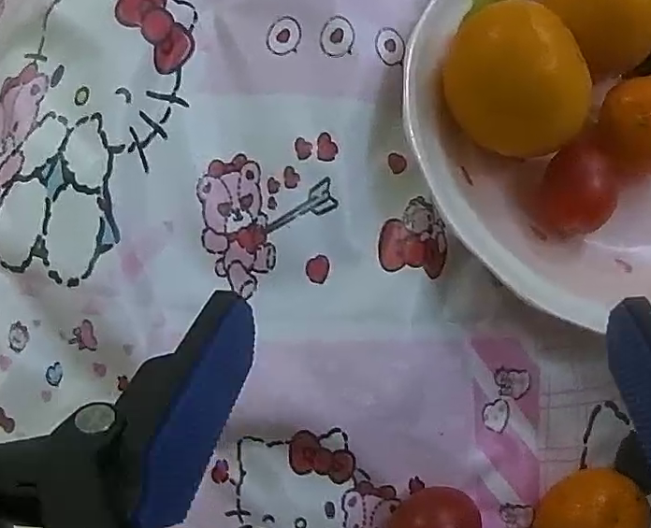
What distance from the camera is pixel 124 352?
19.3 centimetres

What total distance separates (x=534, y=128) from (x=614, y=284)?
2.89 inches

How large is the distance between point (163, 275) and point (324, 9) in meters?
0.128

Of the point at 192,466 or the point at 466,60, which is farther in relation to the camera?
the point at 466,60

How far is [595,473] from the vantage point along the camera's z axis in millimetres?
183

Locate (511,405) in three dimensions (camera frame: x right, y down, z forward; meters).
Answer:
(0.068, 0.056, 0.208)

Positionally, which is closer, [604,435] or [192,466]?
[192,466]

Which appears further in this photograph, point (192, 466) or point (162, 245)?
point (162, 245)

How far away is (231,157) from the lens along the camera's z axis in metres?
0.214

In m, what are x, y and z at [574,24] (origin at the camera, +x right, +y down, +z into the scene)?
(0.102, -0.097, 0.206)

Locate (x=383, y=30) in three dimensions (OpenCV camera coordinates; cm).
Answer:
(2.3, -9.8, 22.8)

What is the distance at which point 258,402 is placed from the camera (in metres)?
0.197

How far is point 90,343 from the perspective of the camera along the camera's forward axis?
0.192 metres

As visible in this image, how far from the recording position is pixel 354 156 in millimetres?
217

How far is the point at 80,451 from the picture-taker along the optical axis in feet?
0.252

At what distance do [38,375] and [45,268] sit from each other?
1.52 inches

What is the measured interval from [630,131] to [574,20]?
53 millimetres

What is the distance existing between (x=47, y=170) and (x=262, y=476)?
5.19 inches

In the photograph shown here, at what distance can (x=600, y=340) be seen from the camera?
0.208 m

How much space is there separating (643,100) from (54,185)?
0.232 m

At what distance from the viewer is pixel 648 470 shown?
0.186 m
